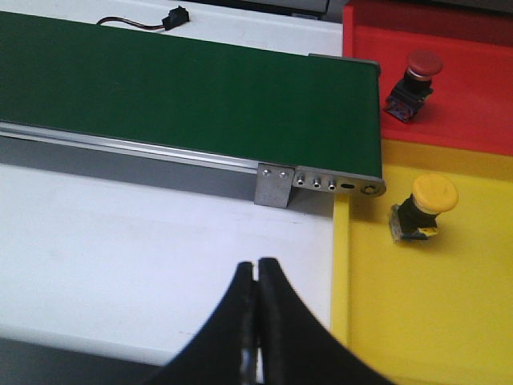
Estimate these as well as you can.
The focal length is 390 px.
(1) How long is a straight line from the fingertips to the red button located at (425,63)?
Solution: Approximately 38.5 cm.
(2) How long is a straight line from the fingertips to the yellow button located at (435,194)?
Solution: Approximately 26.2 cm.
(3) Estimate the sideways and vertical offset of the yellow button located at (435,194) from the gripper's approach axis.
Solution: Right by 14.7 cm, down by 5.4 cm.
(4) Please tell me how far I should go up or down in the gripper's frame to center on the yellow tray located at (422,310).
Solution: Down by 15.7 cm.
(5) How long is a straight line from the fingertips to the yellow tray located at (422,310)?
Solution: Approximately 28.7 cm.
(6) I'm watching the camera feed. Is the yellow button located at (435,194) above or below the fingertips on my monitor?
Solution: Above.
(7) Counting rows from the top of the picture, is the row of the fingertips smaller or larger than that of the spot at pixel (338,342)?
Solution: Smaller.
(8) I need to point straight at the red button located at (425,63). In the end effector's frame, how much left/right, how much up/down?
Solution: Right by 17.5 cm, up by 4.2 cm.
